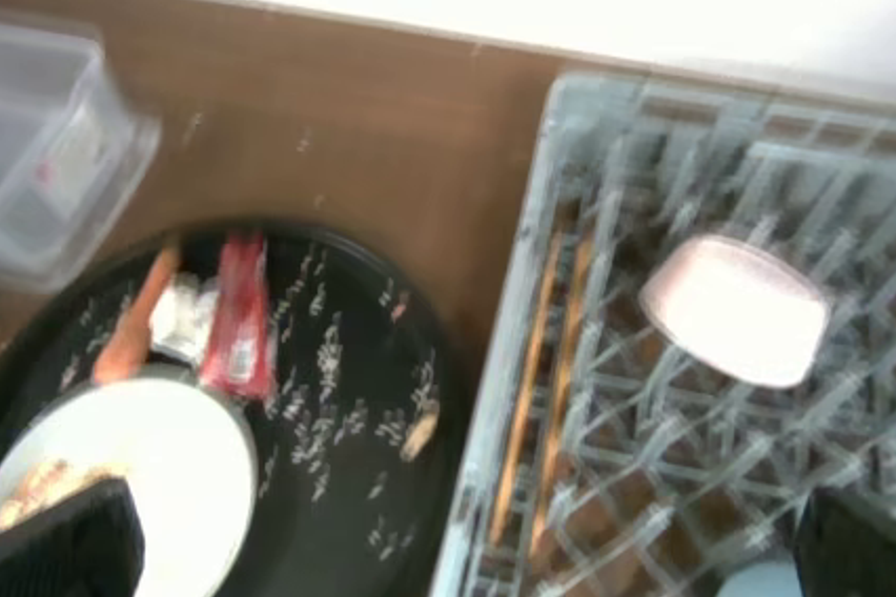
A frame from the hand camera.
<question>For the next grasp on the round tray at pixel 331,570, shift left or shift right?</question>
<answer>left</answer>
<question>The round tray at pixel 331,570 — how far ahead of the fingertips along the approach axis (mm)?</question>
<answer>253 millimetres</answer>
